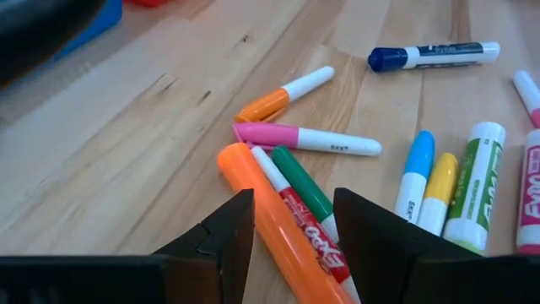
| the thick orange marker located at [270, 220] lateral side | left |
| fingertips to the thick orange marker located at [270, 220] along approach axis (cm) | 0.5 |
